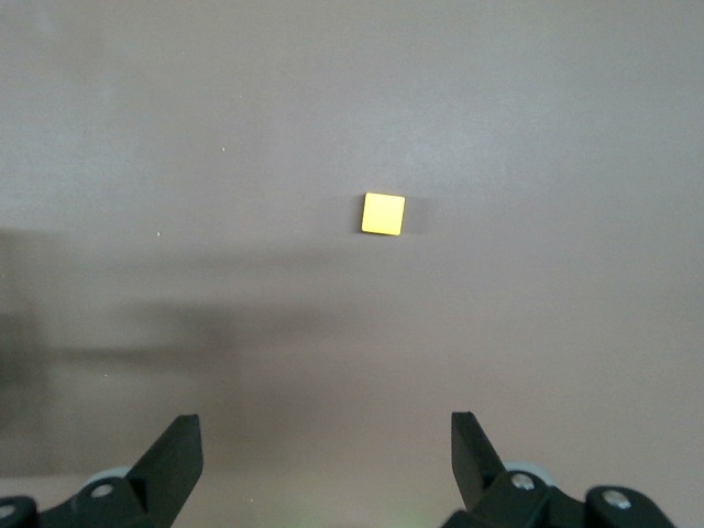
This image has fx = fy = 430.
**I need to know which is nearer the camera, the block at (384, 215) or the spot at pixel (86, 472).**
block at (384, 215)

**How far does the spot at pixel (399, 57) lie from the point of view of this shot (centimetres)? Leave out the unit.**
55.8

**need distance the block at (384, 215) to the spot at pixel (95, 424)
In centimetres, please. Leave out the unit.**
55.6

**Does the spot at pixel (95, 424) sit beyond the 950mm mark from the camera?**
no

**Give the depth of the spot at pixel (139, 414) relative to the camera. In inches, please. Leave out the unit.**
25.9

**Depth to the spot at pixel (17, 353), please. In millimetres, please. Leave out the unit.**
643

